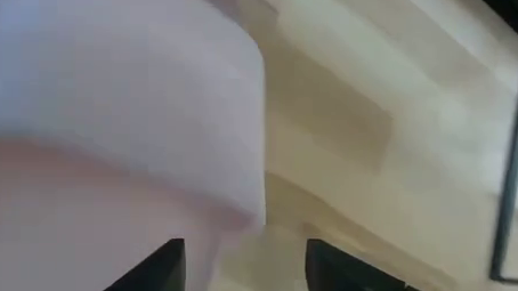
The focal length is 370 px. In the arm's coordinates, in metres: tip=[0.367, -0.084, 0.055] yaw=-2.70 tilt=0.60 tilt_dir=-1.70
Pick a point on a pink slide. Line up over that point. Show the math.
Pink slide: at (108, 137)
Where the gripper would land: (193, 251)
Offset right in the picture: about -0.040 m
Offset up in the picture: about 0.044 m
Picture right, in the arm's axes = (cos(yaw), sin(yaw)) = (cos(-2.70), sin(-2.70)) = (-0.904, -0.427)
Picture up, in the arm's axes = (-sin(yaw), cos(yaw)) = (0.427, -0.904)
Move = offset right * picture right + offset up * picture up = -0.040 * (-0.904, -0.427) + 0.044 * (0.427, -0.904) = (0.055, -0.023) m
New position = tip + move = (0.367, -0.084) + (0.055, -0.023) = (0.422, -0.107) m
Distance to move = sqrt(0.055^2 + (-0.023)^2) = 0.060 m
Already lined up (within 0.02 m)? 0.060 >= 0.02, so no
